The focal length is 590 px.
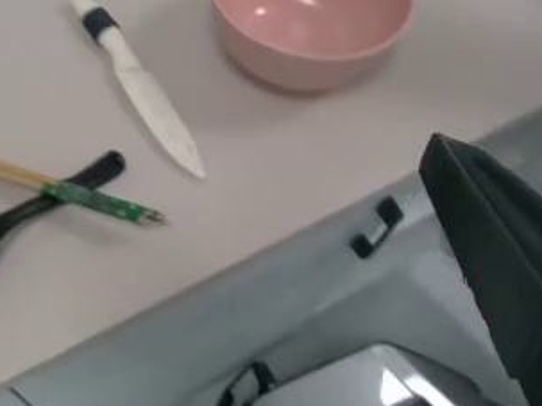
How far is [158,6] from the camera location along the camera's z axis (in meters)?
0.490

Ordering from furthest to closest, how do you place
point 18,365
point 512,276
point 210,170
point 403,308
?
point 403,308 → point 210,170 → point 18,365 → point 512,276

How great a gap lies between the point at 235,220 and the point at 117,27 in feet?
0.629

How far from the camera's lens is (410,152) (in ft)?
1.514

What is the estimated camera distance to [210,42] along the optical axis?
479mm

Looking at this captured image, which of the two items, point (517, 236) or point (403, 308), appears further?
point (403, 308)

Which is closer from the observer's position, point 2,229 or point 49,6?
point 2,229

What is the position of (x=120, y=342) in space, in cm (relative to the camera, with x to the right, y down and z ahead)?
(-9.4, 8.7, 35.8)

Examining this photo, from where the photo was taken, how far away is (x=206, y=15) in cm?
49.4

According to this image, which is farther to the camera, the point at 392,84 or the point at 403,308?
the point at 403,308

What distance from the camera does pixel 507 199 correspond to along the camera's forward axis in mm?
113

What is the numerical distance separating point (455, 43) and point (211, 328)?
359mm

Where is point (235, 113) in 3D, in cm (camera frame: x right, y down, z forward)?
(-2.9, -6.8, 44.7)

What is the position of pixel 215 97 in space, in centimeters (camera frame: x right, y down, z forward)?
(-4.4, -8.2, 45.1)

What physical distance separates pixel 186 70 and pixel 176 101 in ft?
0.108

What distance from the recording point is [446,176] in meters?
0.124

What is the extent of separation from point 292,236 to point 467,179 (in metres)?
0.293

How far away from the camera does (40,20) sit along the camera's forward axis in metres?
0.459

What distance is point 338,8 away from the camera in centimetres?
48.7

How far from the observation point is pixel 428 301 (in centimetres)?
127.4

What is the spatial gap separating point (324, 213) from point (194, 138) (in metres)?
0.108

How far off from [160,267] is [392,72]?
0.259 metres

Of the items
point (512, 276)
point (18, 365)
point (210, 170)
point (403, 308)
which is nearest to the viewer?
point (512, 276)
